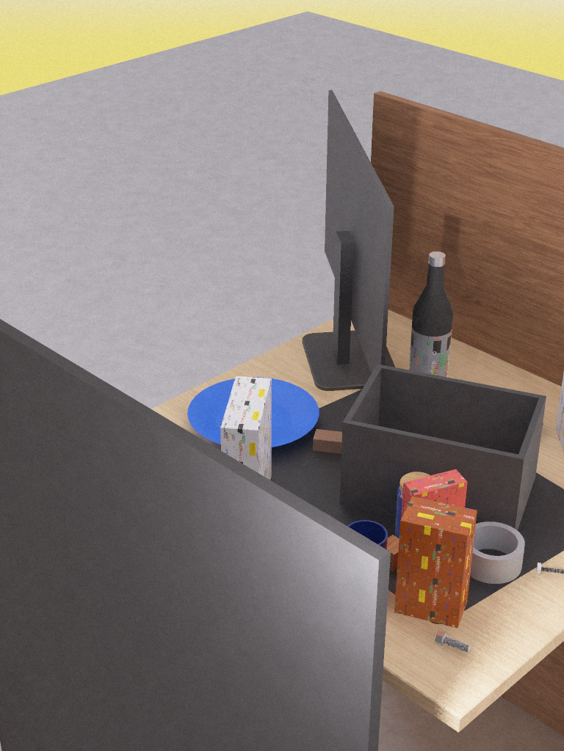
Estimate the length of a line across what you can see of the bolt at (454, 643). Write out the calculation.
True size ≈ 5.2 cm
Edges: (436, 636), (469, 649)
Size in pixels = √((469 − 436)² + (649 − 636)²) = 35 px
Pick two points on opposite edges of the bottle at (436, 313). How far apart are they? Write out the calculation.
True size ≈ 7.5 cm
Edges: (412, 312), (453, 315)
Size in pixels = √((453 − 412)² + (315 − 312)²) = 41 px
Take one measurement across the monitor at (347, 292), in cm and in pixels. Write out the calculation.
True size ≈ 52.2 cm
Edges: (347, 119), (348, 388)
Size in pixels = √((348 − 347)² + (388 − 119)²) = 269 px
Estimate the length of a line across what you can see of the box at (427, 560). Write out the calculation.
True size ≈ 10.9 cm
Edges: (398, 557), (471, 565)
Size in pixels = √((471 − 398)² + (565 − 557)²) = 73 px
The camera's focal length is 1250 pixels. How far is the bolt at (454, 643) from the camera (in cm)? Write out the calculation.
Depth = focal length × true size ÷ size in pixels = 1250 × 5.2 ÷ 35 = 185.7 cm
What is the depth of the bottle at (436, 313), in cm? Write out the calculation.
Depth = focal length × true size ÷ size in pixels = 1250 × 7.5 ÷ 41 = 228.7 cm
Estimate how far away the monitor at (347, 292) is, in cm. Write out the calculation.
Depth = focal length × true size ÷ size in pixels = 1250 × 52.2 ÷ 269 = 242.6 cm
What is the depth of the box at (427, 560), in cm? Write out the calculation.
Depth = focal length × true size ÷ size in pixels = 1250 × 10.9 ÷ 73 = 186.6 cm
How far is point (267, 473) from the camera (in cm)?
215.1
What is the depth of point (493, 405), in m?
2.16
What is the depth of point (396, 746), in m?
2.83
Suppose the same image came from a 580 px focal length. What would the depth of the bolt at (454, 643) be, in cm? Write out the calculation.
Depth = focal length × true size ÷ size in pixels = 580 × 5.2 ÷ 35 = 86.2 cm
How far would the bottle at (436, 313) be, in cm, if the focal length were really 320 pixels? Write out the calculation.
Depth = focal length × true size ÷ size in pixels = 320 × 7.5 ÷ 41 = 58.5 cm
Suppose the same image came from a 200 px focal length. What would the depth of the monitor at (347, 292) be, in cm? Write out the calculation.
Depth = focal length × true size ÷ size in pixels = 200 × 52.2 ÷ 269 = 38.8 cm
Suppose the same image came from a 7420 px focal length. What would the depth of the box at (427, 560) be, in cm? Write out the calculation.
Depth = focal length × true size ÷ size in pixels = 7420 × 10.9 ÷ 73 = 1107.9 cm
